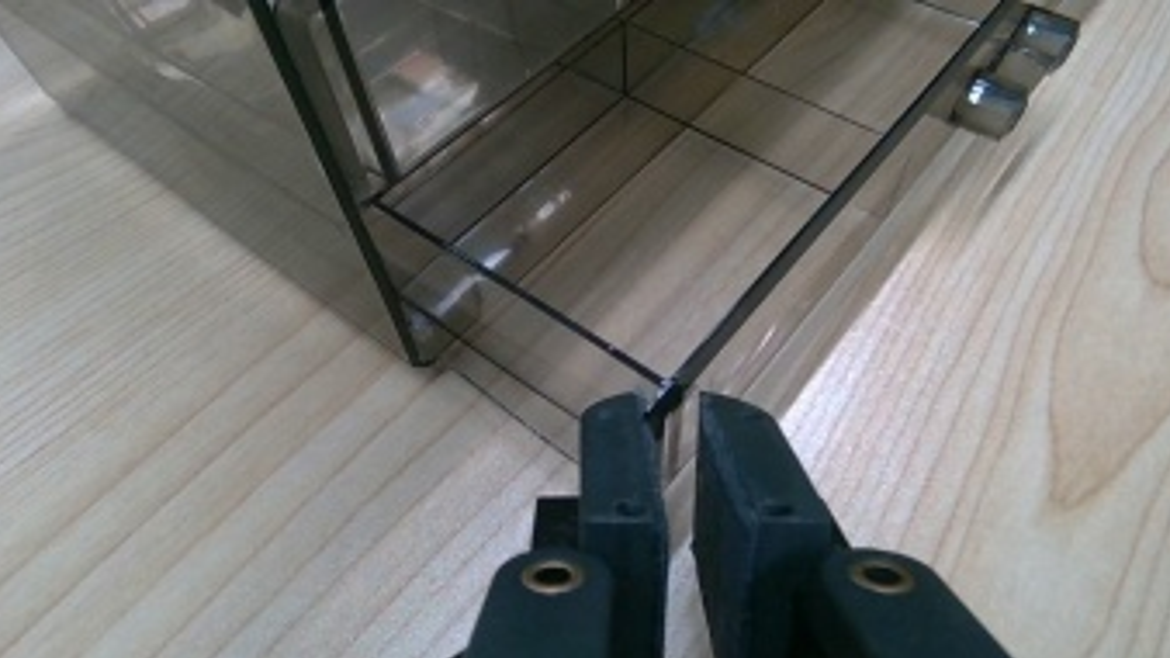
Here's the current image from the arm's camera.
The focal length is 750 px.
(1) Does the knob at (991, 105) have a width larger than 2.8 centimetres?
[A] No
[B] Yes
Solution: A
